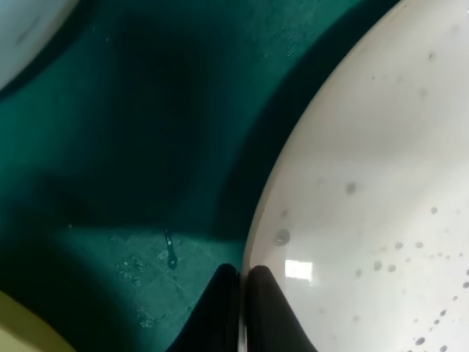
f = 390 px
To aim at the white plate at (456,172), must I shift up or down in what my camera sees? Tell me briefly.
Looks like up.
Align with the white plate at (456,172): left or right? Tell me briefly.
From what I can see, right.
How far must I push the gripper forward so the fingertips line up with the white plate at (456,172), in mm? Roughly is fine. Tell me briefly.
23 millimeters.
